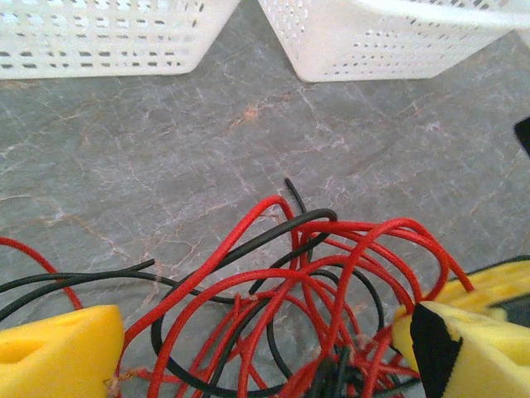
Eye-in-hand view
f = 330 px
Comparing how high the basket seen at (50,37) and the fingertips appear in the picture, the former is higher.
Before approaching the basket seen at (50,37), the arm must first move 11.9cm left and 7.5cm up.
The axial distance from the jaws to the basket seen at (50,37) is 12.8cm.
